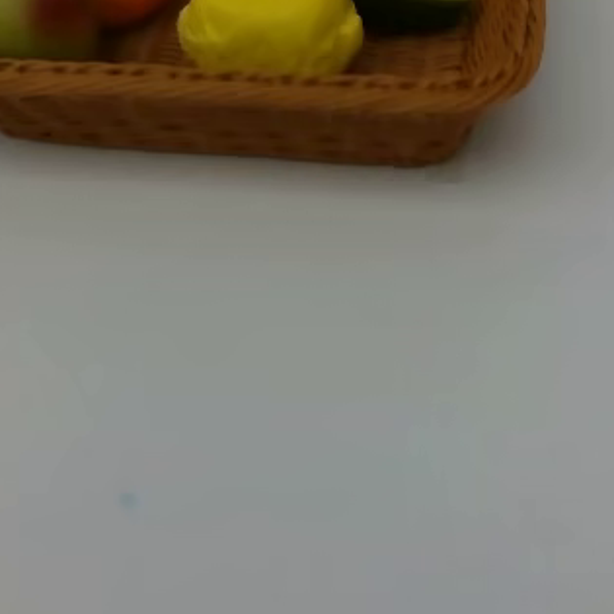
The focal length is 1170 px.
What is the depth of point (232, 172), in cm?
56.1
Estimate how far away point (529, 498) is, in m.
0.426
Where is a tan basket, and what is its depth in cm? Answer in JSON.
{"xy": [406, 108], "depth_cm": 48.9}
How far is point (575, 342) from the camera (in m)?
0.475
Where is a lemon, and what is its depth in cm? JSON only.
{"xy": [266, 12], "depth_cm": 53.1}
